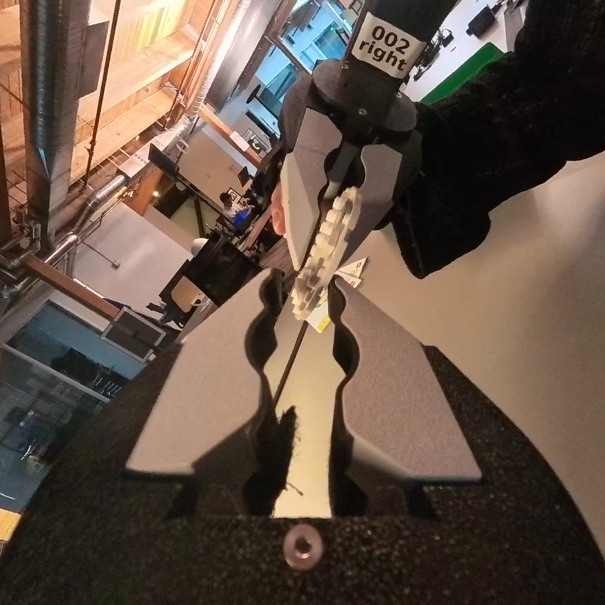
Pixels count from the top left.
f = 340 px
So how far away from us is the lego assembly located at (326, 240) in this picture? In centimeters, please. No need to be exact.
15 centimeters
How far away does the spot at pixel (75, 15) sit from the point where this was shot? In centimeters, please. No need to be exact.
241 centimeters
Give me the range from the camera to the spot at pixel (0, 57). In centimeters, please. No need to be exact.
281 centimeters
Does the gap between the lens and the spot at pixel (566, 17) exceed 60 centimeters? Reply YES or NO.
NO
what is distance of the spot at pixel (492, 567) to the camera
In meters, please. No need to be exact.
0.05 meters
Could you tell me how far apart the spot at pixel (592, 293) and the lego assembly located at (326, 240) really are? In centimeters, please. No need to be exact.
27 centimeters
